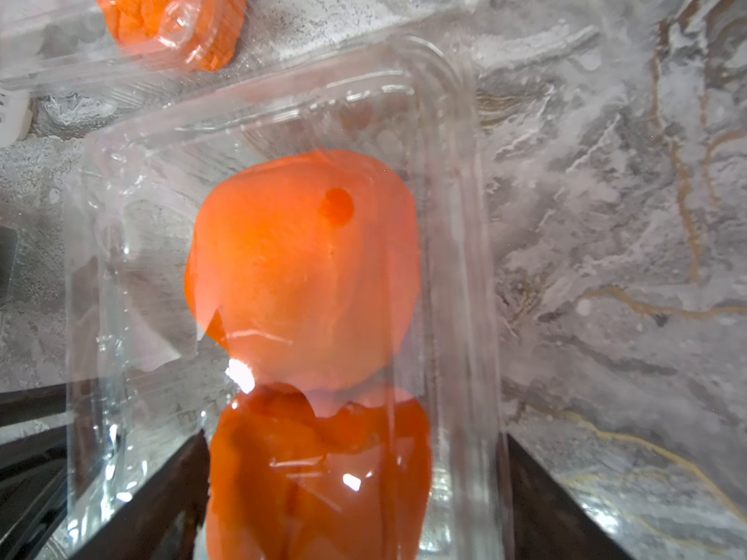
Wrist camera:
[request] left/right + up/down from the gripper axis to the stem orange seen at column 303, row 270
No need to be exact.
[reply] Left by 12 mm, then up by 40 mm.
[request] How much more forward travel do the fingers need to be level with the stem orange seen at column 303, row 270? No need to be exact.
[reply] 23 mm.
